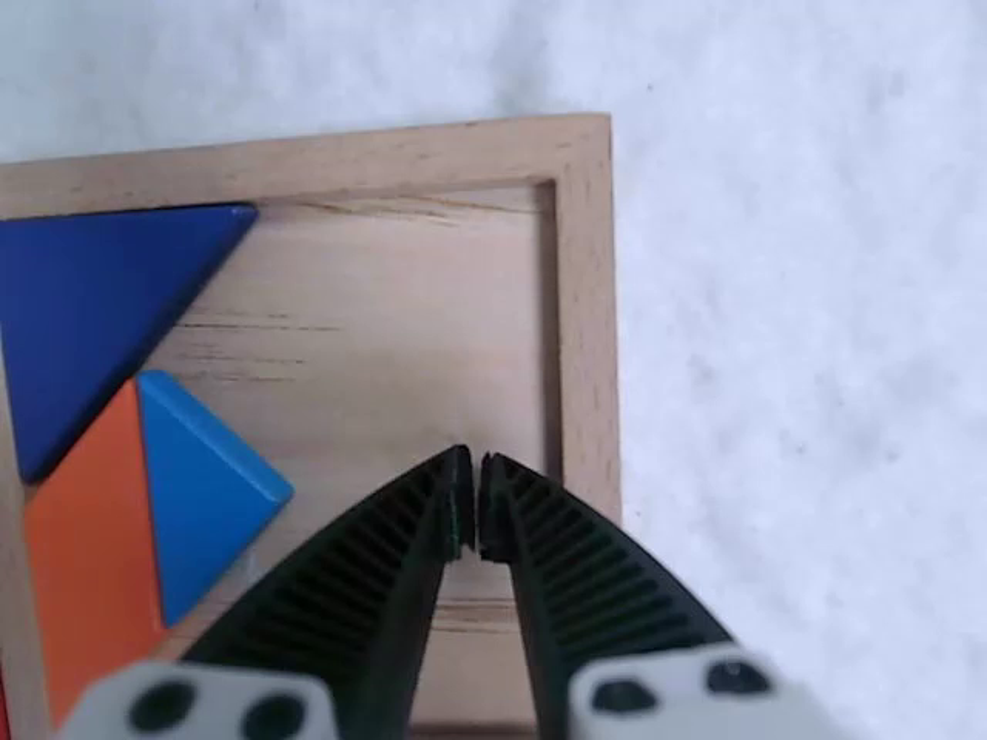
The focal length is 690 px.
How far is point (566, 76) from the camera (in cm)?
12.4
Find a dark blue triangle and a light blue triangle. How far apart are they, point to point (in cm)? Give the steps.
Dark blue triangle: pixel (108, 309), depth ≈ 13.1 cm
Light blue triangle: pixel (202, 494), depth ≈ 13.3 cm
Gap in the image plane ≈ 3.9 cm
Depth gap = 13.3 - 13.1 = 0.2 cm
Straight-line distance = sqrt(gap in the image plane^2 + depth gap^2) = sqrt(3.9^2 + 0.2^2) = 3.9 cm
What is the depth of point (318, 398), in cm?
13.8
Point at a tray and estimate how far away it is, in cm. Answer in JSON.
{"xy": [586, 309], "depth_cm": 12.7}
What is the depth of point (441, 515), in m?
0.114
